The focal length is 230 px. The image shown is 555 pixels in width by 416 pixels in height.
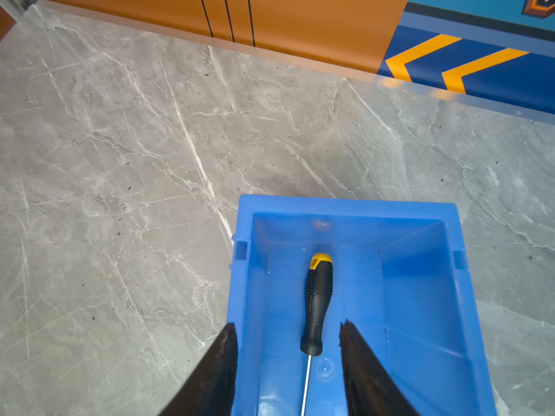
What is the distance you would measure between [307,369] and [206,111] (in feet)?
1.015

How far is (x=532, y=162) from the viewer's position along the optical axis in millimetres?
282

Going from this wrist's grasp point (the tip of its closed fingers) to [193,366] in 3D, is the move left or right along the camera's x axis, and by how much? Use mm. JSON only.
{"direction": "left", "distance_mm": 84}

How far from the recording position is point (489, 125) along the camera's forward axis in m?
0.299

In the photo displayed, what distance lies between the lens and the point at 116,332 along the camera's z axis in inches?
9.76

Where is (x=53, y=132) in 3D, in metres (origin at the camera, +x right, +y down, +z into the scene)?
(-0.291, -0.093, 0.318)

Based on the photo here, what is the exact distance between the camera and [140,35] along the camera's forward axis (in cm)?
36.4

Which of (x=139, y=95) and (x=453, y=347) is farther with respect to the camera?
(x=139, y=95)

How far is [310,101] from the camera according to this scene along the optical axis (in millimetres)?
319

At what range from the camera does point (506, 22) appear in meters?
0.250

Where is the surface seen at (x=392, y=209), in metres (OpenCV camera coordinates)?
(0.079, 0.001, 0.156)

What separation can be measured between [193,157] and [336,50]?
26.1 cm

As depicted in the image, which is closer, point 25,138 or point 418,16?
point 418,16

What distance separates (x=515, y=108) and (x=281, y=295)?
0.417 meters

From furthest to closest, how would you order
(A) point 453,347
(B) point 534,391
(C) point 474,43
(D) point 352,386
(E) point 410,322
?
1. (C) point 474,43
2. (B) point 534,391
3. (E) point 410,322
4. (A) point 453,347
5. (D) point 352,386

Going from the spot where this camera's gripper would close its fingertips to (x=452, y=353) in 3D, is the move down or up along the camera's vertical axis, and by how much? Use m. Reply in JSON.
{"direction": "down", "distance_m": 0.039}

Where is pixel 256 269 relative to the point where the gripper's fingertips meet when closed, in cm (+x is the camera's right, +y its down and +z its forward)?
(-2.0, -0.4, 8.7)

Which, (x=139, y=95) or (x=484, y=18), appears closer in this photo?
(x=484, y=18)

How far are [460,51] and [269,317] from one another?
393mm

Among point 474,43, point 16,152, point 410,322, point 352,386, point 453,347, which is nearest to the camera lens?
point 352,386

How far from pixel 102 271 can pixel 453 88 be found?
52.0cm

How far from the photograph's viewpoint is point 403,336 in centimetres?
20.9

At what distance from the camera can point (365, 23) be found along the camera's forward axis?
0.978 feet

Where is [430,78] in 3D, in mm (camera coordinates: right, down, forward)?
(232, -184, 336)

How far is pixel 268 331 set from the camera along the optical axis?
0.240 meters

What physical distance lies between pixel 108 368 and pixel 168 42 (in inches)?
15.73

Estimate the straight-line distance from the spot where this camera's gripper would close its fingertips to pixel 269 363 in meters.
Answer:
0.165
